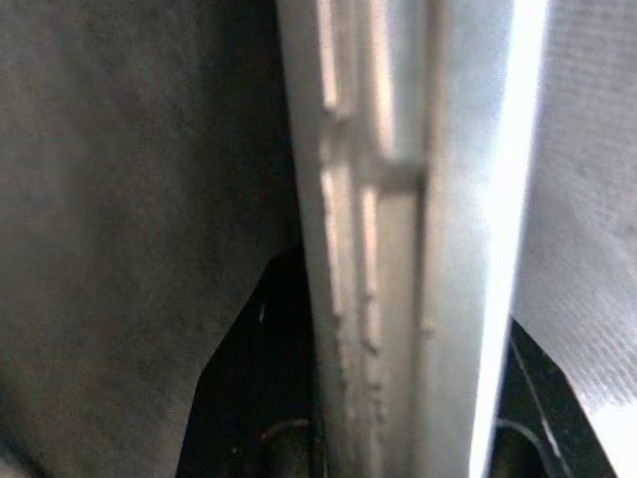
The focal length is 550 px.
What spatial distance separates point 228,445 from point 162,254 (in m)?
0.029

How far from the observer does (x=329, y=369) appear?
0.212 feet

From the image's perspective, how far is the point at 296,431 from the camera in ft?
0.202

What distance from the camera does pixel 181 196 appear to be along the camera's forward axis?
78mm

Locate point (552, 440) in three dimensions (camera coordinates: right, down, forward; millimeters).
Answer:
(26, 22, 61)

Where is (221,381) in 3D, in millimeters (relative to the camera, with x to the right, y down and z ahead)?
(-11, 17, 65)

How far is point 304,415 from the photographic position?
0.203ft

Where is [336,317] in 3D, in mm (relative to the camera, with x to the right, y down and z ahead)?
(2, 9, 62)

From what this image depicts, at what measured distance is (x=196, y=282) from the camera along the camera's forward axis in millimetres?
82

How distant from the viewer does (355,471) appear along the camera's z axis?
0.063 metres

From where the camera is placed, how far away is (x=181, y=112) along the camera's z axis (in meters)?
0.071

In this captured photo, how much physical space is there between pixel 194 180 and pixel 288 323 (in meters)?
0.025

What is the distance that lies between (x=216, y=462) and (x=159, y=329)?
2.9 centimetres

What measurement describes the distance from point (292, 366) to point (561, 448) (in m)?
0.031

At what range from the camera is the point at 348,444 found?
6.3 cm

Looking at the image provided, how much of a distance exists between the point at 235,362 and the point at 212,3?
0.143 ft

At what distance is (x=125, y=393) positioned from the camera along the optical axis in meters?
0.084
